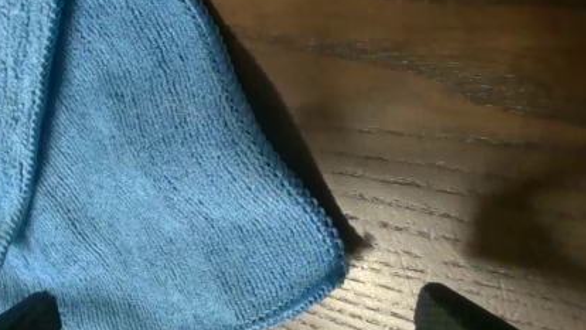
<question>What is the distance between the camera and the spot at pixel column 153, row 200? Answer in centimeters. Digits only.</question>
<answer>14.6</answer>
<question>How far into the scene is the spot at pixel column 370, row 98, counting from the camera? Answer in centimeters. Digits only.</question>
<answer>11.0</answer>
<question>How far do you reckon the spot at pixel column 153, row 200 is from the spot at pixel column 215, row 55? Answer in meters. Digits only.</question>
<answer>0.053</answer>
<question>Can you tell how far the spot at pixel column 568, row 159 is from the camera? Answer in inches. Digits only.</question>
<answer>3.8</answer>
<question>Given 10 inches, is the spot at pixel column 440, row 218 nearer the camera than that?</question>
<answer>Yes</answer>
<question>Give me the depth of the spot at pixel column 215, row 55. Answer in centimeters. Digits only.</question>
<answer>12.3</answer>
